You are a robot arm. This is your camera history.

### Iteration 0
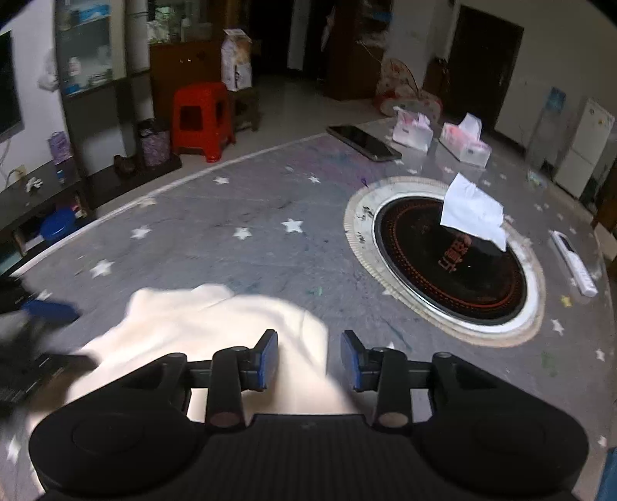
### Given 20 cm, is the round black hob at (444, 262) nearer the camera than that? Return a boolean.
false


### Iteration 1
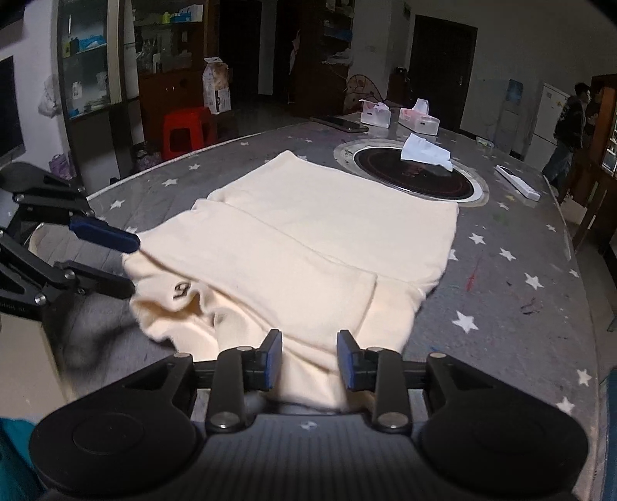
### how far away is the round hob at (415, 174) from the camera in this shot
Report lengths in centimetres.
The camera is 48.3 cm from the round hob at (415, 174).

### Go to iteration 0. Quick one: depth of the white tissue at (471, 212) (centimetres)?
The camera is 40.3 cm from the white tissue at (471, 212).

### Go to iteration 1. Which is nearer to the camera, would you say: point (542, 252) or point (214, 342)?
Looks like point (214, 342).

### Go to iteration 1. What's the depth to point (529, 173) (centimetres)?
It's roughly 65.7 cm from the lens.

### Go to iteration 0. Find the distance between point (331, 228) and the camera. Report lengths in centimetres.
The depth is 33.5 cm.

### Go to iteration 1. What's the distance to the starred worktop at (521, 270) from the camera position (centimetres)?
It's roughly 28.2 cm from the lens.

